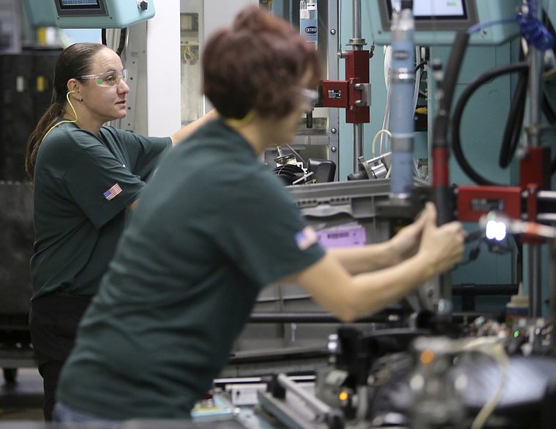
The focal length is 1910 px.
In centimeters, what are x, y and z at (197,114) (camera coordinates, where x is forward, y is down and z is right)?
(873, -46, -37)

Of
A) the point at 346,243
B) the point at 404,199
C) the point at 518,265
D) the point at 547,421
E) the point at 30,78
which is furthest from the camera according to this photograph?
the point at 30,78

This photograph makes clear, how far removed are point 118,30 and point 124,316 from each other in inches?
187

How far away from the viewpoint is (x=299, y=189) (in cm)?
475

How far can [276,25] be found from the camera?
10.2ft

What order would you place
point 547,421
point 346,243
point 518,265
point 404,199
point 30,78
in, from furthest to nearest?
point 30,78 → point 518,265 → point 346,243 → point 404,199 → point 547,421

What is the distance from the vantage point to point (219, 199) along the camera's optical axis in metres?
2.93

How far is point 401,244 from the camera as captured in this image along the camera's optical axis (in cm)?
347

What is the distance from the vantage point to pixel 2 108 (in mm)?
9414

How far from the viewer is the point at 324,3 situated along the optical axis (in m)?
12.4

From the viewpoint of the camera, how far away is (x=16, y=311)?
364 inches

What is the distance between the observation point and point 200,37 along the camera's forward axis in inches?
351

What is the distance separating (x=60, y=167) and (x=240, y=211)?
8.37ft

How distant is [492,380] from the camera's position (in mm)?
2863

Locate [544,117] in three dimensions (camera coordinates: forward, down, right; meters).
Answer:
(4.46, -0.23, 0.62)

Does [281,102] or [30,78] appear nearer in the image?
[281,102]

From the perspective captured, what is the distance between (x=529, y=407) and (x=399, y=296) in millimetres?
433

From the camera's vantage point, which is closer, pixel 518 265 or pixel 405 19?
pixel 405 19

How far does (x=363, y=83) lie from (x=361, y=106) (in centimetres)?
14

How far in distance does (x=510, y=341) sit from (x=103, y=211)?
2.19 meters

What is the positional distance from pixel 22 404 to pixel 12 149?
156 cm

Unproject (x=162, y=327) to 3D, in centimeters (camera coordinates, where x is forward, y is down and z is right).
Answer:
(300, 18, -18)

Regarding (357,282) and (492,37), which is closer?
(357,282)
